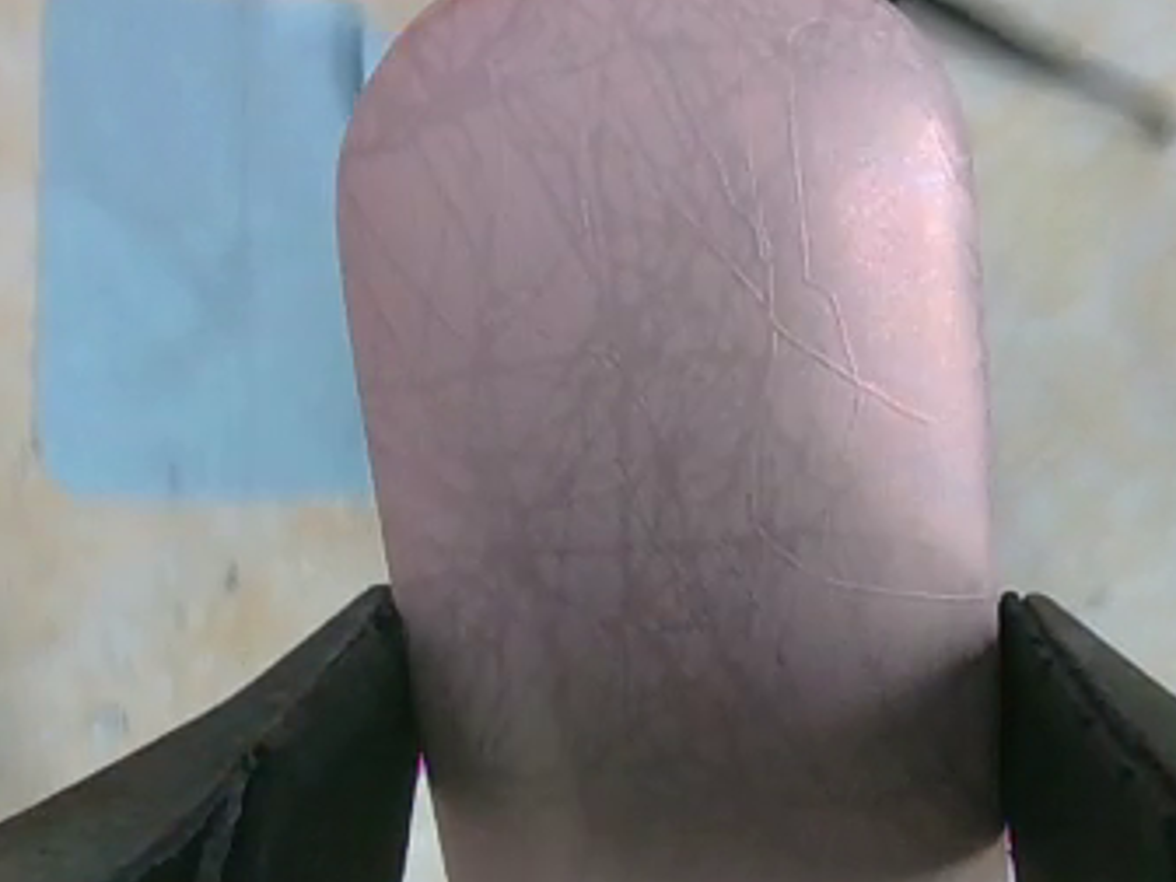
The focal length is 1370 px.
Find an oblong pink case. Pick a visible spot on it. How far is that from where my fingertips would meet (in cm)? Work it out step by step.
Where the fingertips would meet: at (716, 630), depth ≈ 14.9 cm
Oblong pink case: at (663, 208), depth ≈ 12.2 cm
Forward = object depth - fingertip depth = 12.2 - 14.9 = -2.7 cm
Right of the fingertips ≈ -0.5 cm
Down from the fingertips ≈ -4.1 cm
Total distance = √(forward² + right² + down²) = √((-2.7)² + (-0.5)² + (-4.1)²) = 4.9 cm
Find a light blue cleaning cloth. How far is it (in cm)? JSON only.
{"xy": [194, 365], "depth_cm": 33.6}
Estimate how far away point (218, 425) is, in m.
0.336
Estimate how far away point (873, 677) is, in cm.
12.9
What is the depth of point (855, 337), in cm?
12.3
